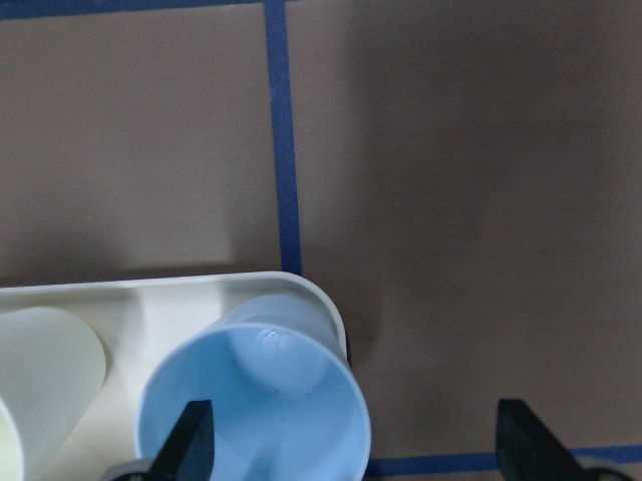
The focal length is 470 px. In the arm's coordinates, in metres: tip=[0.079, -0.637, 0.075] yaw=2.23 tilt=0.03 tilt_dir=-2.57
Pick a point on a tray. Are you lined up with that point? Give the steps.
Tray: pixel (141, 318)
Spot straight below the gripper: (359, 405)
Gap right in the picture ≈ -0.103 m
Gap up in the picture ≈ 0.016 m
Picture right, in the arm's axes = (cos(yaw), sin(yaw)) = (cos(2.23), sin(2.23)) = (-0.612, 0.790)
Picture up, in the arm's axes = (-sin(yaw), cos(yaw)) = (-0.790, -0.612)
Move = gap right * picture right + gap up * picture up = -0.103 * (-0.612, 0.790) + 0.016 * (-0.790, -0.612) = (0.050, -0.091) m
Goal = tip + move = (0.079, -0.637) + (0.050, -0.091) = (0.129, -0.728) m
Length of the move = sqrt(0.050^2 + (-0.091)^2) = 0.104 m
Lined up (within 0.02 m)? 0.104 >= 0.02, so no
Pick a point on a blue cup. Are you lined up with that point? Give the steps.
Blue cup: pixel (268, 363)
Spot straight below the gripper: (359, 405)
Gap right in the picture ≈ -0.041 m
Gap up in the picture ≈ -0.009 m (measured parallel to the ground, though from here the point appears above the landing spot)
Picture right, in the arm's axes = (cos(yaw), sin(yaw)) = (cos(2.23), sin(2.23)) = (-0.612, 0.790)
Picture up, in the arm's axes = (-sin(yaw), cos(yaw)) = (-0.790, -0.612)
Move = gap right * picture right + gap up * picture up = -0.041 * (-0.612, 0.790) + (-0.009) * (-0.790, -0.612) = (0.032, -0.027) m
Goal = tip + move = (0.079, -0.637) + (0.032, -0.027) = (0.111, -0.664) m
Length of the move = sqrt(0.032^2 + (-0.027)^2) = 0.042 m
Lined up (within 0.02 m)? 0.042 >= 0.02, so no
